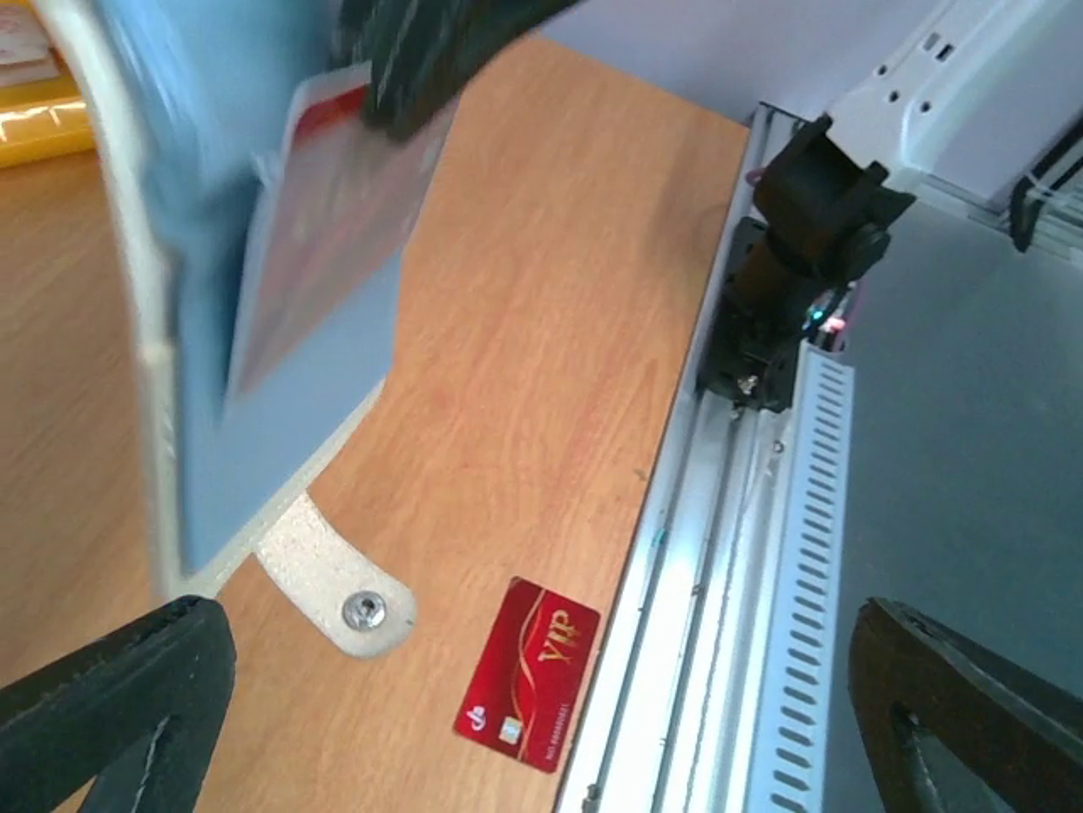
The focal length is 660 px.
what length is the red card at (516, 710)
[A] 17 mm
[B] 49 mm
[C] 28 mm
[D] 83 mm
[D]
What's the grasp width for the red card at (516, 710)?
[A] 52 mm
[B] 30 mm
[A]
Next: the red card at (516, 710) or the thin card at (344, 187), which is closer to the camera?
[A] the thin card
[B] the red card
[A]
